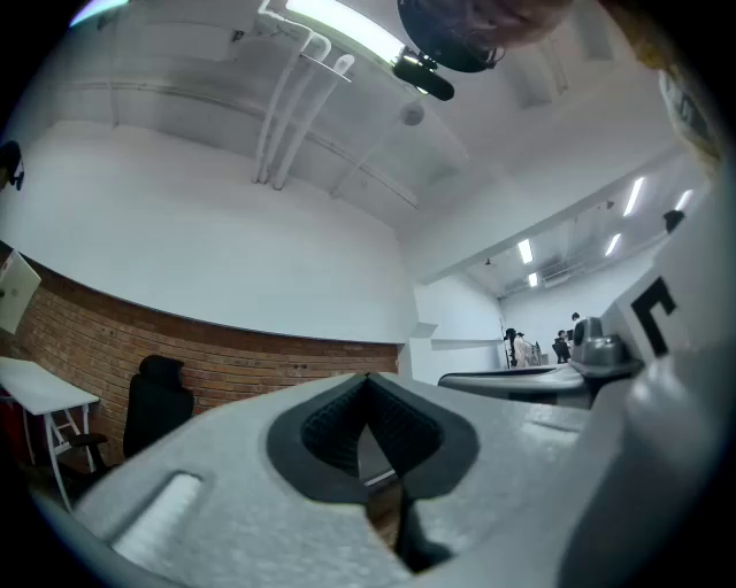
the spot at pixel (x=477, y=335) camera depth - 2974 millimeters
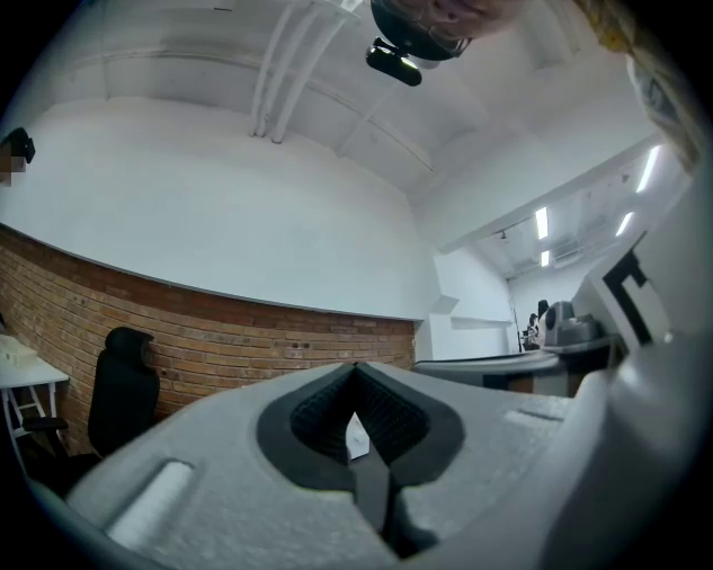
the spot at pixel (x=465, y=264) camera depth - 2267 millimeters
